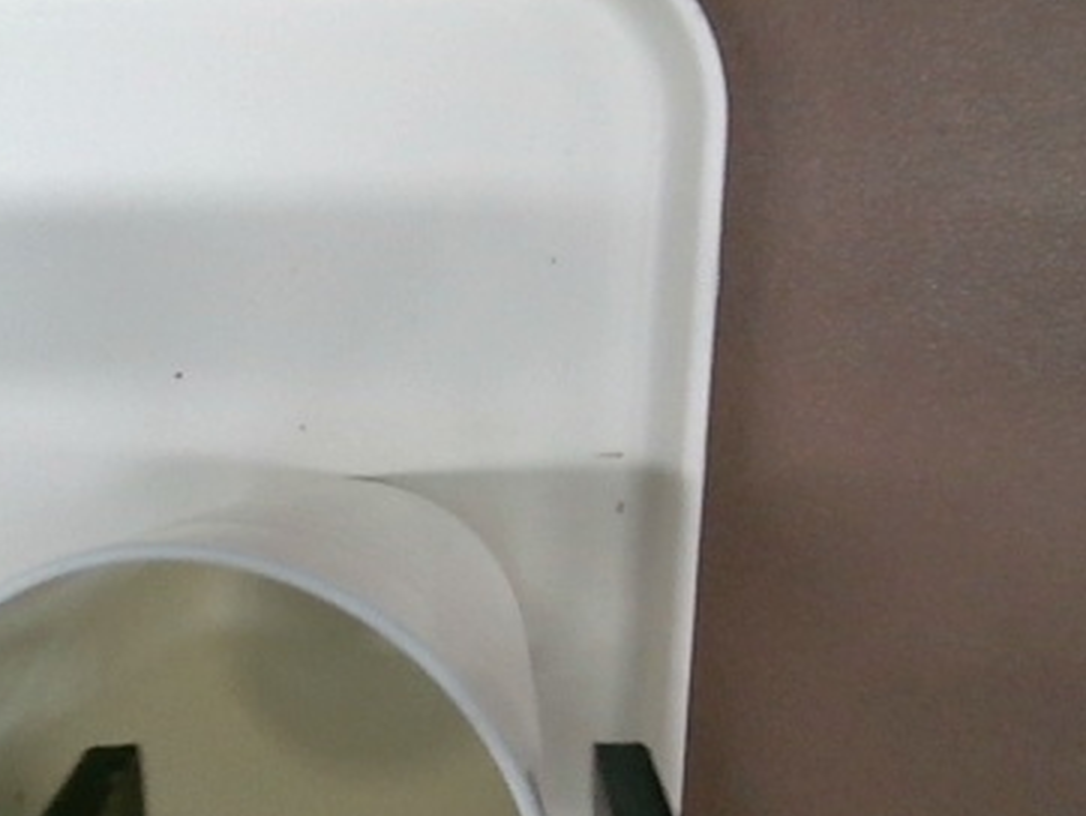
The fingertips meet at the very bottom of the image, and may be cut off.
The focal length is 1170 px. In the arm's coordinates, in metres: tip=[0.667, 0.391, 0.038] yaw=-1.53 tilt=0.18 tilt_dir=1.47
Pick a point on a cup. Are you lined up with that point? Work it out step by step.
Cup: pixel (307, 655)
Spot straight below the gripper: (406, 707)
Gap right in the picture ≈ -0.017 m
Gap up in the picture ≈ 0.008 m
Picture right, in the arm's axes = (cos(yaw), sin(yaw)) = (cos(-1.53), sin(-1.53)) = (0.041, -0.999)
Picture up, in the arm's axes = (-sin(yaw), cos(yaw)) = (0.999, 0.041)
Move = gap right × picture right + gap up × picture up = -0.017 × (0.041, -0.999) + 0.008 × (0.999, 0.041) = (0.007, 0.017) m
New position = tip + move = (0.667, 0.391) + (0.007, 0.017) = (0.674, 0.408) m
Distance to move = √(0.007² + 0.017²) = 0.018 m
Lined up (within 0.02 m)? 0.018 < 0.02, so yes
